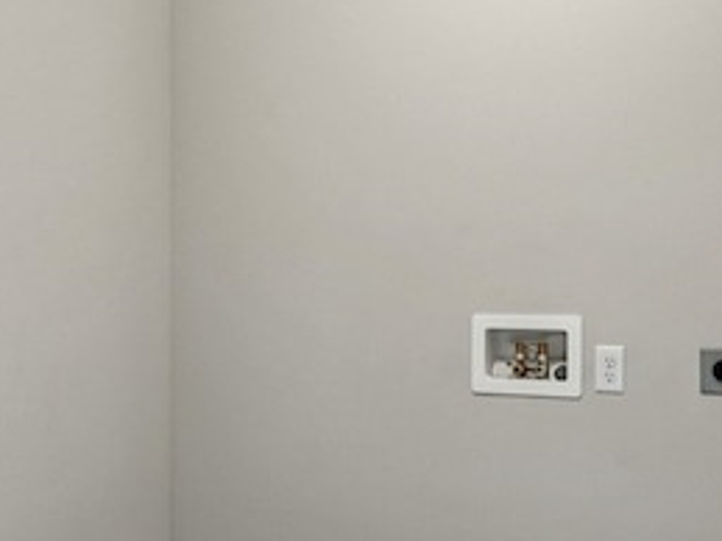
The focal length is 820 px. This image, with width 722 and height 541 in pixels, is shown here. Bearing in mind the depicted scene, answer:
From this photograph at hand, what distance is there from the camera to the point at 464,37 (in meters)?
2.25

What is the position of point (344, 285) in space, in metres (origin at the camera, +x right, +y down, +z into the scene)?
(-0.03, 0.05, 2.44)

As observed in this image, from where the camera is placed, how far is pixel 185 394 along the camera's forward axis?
2702 mm

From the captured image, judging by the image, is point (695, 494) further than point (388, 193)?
No

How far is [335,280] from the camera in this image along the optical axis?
8.03 ft

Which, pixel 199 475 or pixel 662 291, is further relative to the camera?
pixel 199 475

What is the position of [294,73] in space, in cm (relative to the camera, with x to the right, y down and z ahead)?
(-17, -58, 252)

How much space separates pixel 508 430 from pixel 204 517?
1024mm

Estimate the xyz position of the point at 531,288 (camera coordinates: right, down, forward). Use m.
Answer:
(0.46, 0.05, 2.16)

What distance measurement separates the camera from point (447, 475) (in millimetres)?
2263

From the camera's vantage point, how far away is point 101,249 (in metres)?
2.52

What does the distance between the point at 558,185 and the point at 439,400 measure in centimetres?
68

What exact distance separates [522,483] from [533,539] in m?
0.15

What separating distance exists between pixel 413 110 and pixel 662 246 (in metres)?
0.80

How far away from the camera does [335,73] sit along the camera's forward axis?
2457mm

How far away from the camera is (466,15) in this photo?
2251 mm

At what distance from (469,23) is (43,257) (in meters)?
1.28

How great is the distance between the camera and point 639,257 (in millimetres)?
2003

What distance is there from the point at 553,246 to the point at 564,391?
0.39m

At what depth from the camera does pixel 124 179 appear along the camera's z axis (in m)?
2.59
